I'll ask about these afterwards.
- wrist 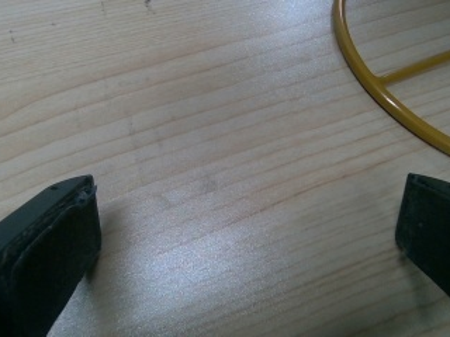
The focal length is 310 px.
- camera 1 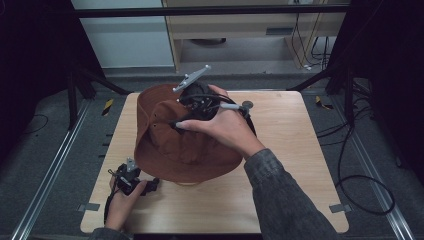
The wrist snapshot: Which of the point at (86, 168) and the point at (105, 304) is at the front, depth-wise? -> point at (105, 304)
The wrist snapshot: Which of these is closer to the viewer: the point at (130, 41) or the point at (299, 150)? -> point at (299, 150)
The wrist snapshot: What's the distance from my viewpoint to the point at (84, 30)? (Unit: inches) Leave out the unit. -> 6.3
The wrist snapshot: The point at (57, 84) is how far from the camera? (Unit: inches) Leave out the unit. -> 5.7
